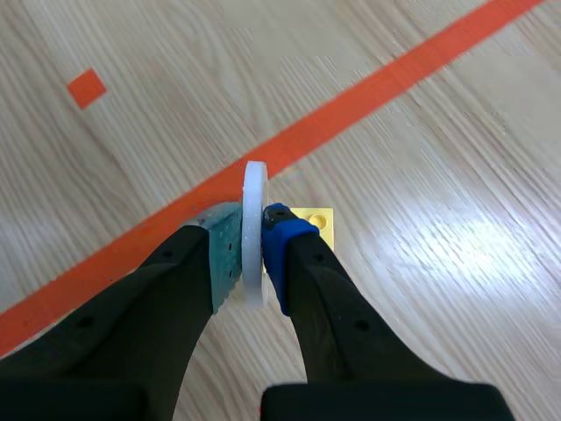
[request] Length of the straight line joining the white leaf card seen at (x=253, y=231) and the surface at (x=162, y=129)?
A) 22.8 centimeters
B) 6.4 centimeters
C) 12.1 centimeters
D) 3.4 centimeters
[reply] C)
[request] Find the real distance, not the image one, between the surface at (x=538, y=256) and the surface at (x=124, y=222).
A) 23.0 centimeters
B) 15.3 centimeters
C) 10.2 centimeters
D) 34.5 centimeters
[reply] A)
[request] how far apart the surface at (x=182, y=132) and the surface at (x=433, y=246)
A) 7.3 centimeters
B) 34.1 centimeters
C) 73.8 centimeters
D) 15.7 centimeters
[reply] D)
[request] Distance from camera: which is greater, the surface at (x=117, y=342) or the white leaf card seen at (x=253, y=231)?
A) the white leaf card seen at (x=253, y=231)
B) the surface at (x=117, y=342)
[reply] A)
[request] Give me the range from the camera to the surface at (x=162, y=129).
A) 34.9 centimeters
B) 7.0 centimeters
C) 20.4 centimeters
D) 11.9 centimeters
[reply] C)
